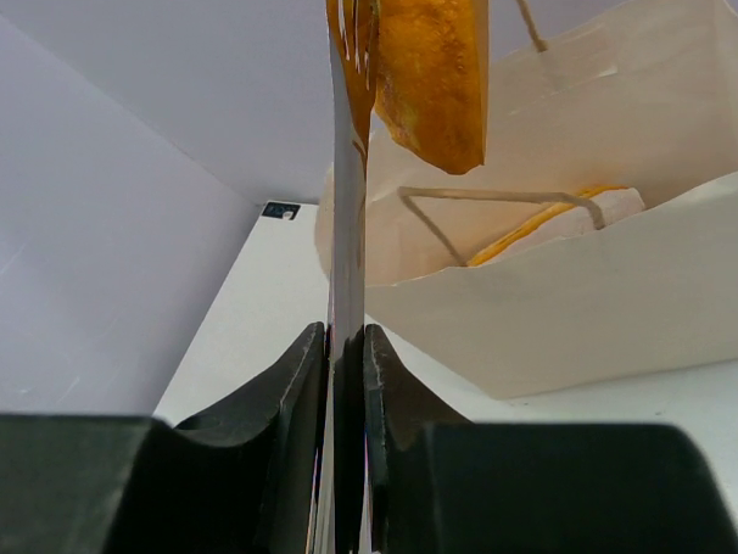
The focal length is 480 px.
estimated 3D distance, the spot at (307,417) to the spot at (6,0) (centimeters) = 84.5
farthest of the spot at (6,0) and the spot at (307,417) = spot at (6,0)
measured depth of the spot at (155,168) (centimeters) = 87.6
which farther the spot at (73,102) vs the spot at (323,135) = spot at (73,102)
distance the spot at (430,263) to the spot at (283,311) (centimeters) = 42.7
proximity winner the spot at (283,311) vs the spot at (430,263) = spot at (430,263)
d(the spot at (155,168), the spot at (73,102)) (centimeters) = 16.2
